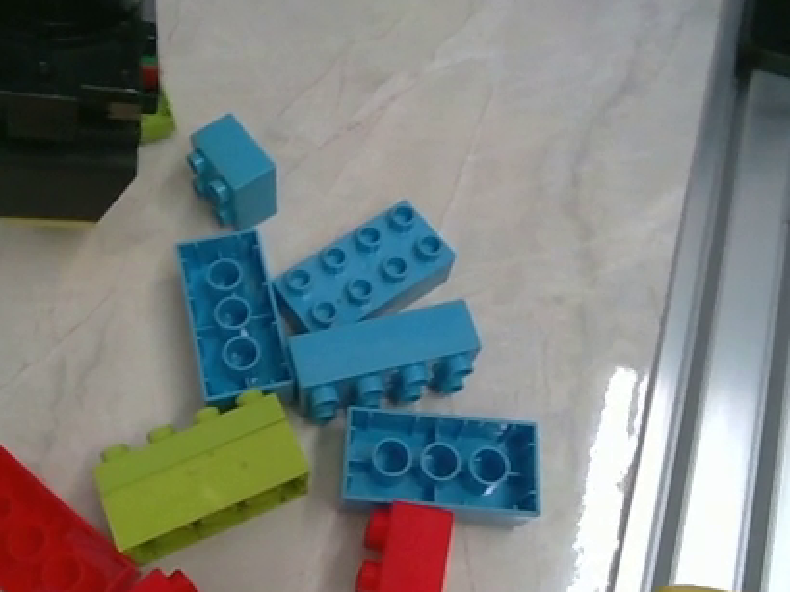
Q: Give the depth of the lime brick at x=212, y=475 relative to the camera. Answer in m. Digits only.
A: 0.237
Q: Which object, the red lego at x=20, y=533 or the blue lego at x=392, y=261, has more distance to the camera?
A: blue lego
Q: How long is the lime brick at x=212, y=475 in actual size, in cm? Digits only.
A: 6.3
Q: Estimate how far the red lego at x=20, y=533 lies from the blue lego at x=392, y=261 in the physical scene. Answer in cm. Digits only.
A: 15.9
